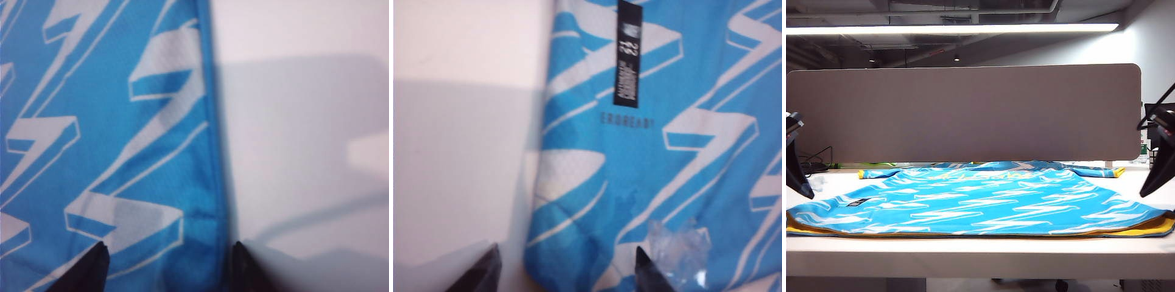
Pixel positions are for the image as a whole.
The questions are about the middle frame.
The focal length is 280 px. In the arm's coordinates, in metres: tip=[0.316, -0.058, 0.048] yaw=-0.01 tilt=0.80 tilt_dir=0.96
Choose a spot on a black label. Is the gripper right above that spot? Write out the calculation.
Black label: pixel (628, 54)
Spot straight below the gripper: (558, 253)
Error right in the image ≈ 0.036 m
Error up in the image ≈ 0.088 m
Image right, in the arm's axes = (cos(yaw), sin(yaw)) = (cos(-0.01), sin(-0.01)) = (1.000, -0.010)
Image up, in the arm's axes = (-sin(yaw), cos(yaw)) = (0.010, 1.000)
Move = error right · image right + error up · image up = 0.036 · (1.000, -0.010) + 0.088 · (0.010, 1.000) = (0.037, 0.088) m
Goal = tip + move = (0.316, -0.058) + (0.037, 0.088) = (0.353, 0.030) m
Distance to move = √(0.037² + 0.088²) = 0.095 m
Lined up (within 0.02 m)? 0.095 ≥ 0.02, so no
